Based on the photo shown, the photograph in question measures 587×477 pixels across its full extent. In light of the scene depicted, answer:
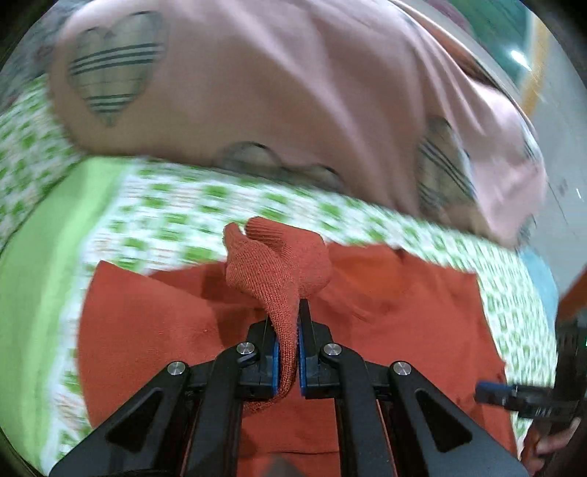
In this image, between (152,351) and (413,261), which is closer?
(152,351)

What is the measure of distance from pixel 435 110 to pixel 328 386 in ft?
1.255

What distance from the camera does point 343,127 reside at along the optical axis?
10.37 inches

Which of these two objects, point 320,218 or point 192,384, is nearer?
point 192,384

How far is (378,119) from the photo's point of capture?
26.7 cm

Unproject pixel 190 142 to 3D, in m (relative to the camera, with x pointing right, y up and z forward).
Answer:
(-0.148, 0.156, 0.292)

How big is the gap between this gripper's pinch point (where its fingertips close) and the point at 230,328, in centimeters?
5.7

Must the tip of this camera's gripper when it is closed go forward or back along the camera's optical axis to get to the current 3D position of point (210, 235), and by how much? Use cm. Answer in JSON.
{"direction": "forward", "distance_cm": 12.1}

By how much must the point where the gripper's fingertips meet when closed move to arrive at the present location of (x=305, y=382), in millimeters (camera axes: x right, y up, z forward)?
(6, -10, -66)

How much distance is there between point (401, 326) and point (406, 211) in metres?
0.246

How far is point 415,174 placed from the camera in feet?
1.109

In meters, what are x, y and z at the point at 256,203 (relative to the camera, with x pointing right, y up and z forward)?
(-0.042, 0.057, 0.292)

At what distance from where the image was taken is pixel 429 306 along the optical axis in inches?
10.51

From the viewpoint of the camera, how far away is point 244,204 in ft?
0.939

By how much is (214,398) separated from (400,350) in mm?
223

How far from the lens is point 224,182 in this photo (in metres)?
0.294

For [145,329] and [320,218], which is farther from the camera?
[320,218]

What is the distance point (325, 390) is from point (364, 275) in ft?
0.690

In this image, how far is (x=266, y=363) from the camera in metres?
0.072

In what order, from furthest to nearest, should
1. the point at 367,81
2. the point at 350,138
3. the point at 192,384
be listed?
the point at 350,138
the point at 367,81
the point at 192,384

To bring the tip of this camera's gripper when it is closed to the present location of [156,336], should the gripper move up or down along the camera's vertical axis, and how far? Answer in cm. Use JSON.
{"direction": "down", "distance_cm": 3.1}

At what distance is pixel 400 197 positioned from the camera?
0.370 meters

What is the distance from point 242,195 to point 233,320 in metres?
0.181

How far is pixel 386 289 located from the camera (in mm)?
256

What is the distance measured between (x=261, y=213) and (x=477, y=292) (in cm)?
38.6

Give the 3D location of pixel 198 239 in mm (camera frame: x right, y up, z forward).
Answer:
(-103, 8, 244)

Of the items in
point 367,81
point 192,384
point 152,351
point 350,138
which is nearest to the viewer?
point 192,384
